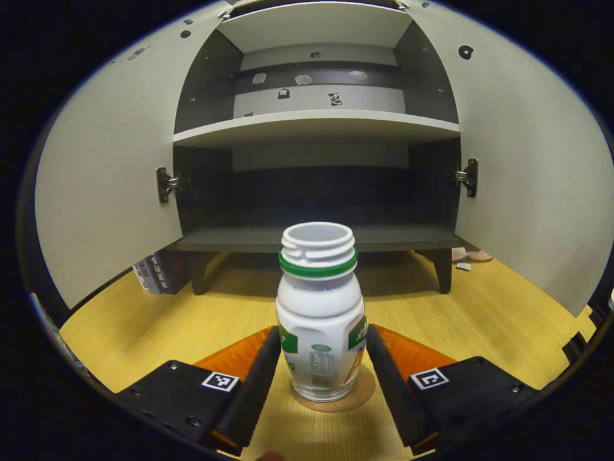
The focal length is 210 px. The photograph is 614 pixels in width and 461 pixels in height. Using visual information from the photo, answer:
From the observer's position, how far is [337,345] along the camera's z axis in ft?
0.31

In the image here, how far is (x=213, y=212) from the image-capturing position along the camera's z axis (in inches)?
17.09

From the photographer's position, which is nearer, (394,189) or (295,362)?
(295,362)

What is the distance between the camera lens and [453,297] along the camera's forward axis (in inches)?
11.21

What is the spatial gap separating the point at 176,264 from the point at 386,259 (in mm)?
469

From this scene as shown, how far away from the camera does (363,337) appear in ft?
0.35

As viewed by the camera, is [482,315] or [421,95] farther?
[421,95]

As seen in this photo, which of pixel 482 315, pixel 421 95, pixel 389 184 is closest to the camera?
pixel 482 315

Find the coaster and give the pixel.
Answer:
(357, 401)

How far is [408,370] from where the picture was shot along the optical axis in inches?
2.70

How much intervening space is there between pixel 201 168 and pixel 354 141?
353 mm

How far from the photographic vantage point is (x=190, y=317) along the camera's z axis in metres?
0.29

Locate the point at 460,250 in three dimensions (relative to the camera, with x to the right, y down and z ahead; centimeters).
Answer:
(34.9, 5.0, 37.1)

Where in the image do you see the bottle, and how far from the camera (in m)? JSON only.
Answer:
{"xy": [320, 321], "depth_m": 0.095}

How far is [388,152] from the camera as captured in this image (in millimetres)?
462

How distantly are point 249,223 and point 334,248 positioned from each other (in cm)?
29.6

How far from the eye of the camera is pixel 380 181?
48.9cm

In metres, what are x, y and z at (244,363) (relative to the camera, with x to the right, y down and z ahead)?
(-0.036, 0.082, 0.085)

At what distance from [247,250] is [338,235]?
0.637ft
